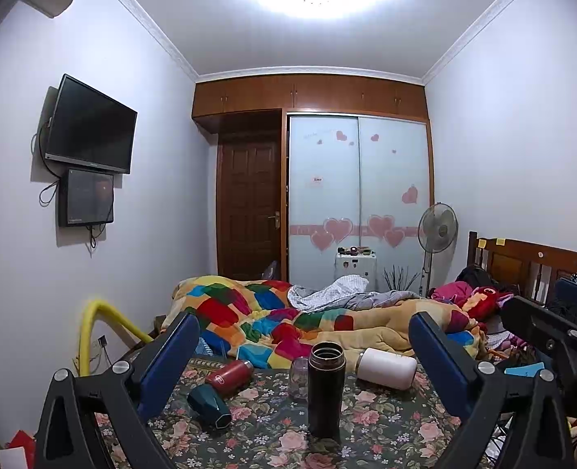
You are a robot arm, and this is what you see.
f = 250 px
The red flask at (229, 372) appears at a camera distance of fifty-two centimetres.
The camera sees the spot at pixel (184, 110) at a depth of two hundred twenty-five centimetres.
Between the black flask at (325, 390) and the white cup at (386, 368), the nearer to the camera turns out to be the black flask.
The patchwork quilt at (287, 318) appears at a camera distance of one hundred nine centimetres.
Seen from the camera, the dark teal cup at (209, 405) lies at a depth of forty centimetres.
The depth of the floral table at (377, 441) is thirty-three centimetres.
